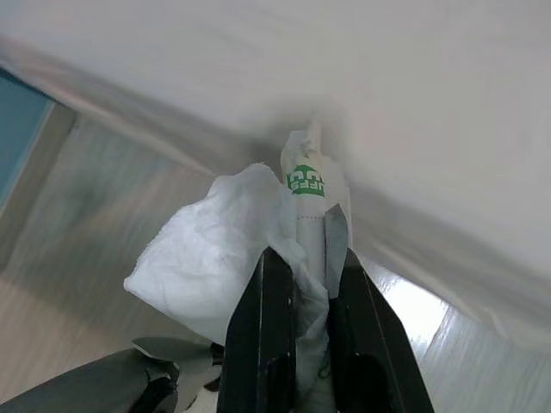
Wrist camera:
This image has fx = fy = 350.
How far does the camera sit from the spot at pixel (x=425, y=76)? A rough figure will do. approx. 20 cm
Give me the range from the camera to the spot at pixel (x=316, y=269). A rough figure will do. approx. 8 cm
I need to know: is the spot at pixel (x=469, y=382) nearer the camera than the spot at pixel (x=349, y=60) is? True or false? false
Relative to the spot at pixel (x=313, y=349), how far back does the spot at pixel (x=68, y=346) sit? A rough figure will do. approx. 68 cm
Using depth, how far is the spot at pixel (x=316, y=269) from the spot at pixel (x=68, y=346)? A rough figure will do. approx. 87 cm
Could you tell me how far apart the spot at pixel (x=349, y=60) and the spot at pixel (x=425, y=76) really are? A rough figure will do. approx. 5 cm
